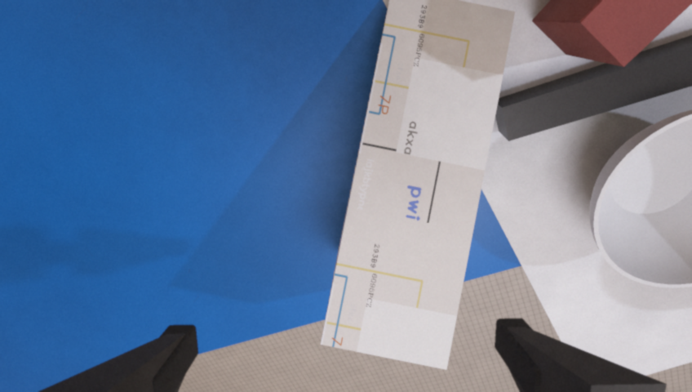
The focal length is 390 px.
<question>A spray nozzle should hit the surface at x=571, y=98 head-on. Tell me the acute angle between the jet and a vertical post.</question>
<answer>0°.</answer>
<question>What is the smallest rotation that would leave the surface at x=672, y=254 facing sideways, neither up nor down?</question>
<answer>34°.</answer>
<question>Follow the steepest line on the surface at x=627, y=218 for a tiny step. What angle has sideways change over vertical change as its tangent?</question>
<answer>47°.</answer>
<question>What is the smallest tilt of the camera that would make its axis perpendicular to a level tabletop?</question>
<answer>25°.</answer>
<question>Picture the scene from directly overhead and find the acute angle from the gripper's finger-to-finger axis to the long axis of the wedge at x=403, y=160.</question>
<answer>79°.</answer>
